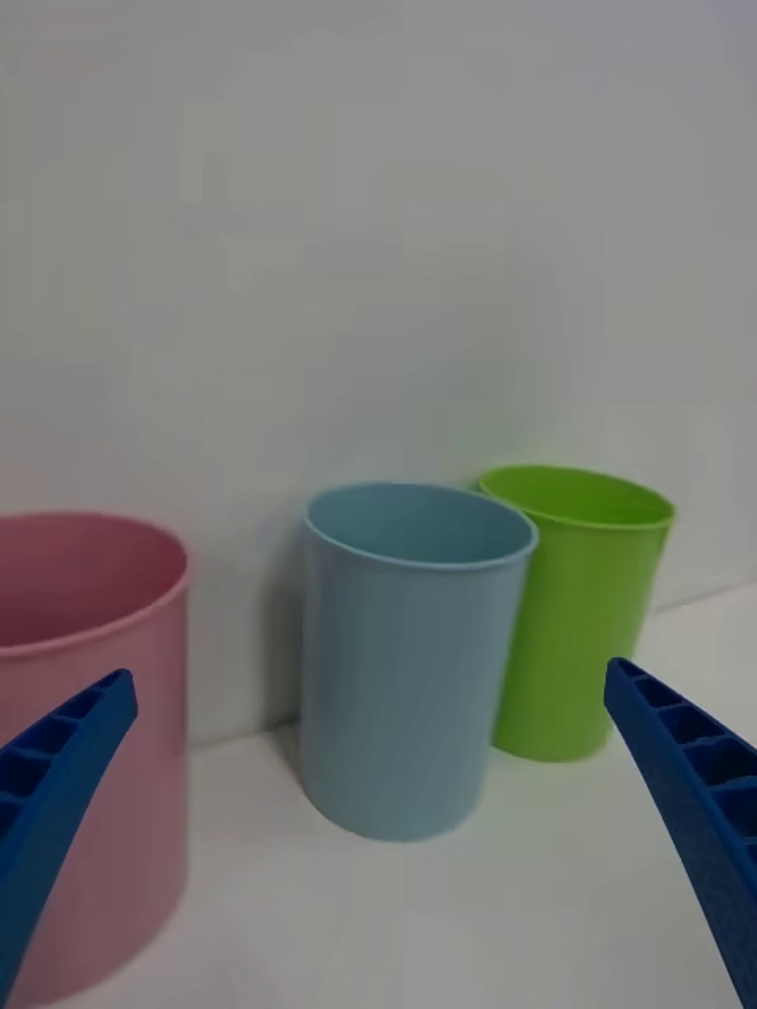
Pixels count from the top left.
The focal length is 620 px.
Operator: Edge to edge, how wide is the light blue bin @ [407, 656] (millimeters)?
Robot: Approx. 139 millimeters
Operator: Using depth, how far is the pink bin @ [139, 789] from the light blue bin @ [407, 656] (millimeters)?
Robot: Approx. 166 millimeters
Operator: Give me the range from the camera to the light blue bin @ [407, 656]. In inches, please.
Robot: Approx. 15.2 inches
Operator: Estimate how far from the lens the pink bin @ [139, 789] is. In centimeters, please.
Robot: Approx. 31.9 centimeters
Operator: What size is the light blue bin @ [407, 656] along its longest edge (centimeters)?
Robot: Approx. 26.3 centimeters
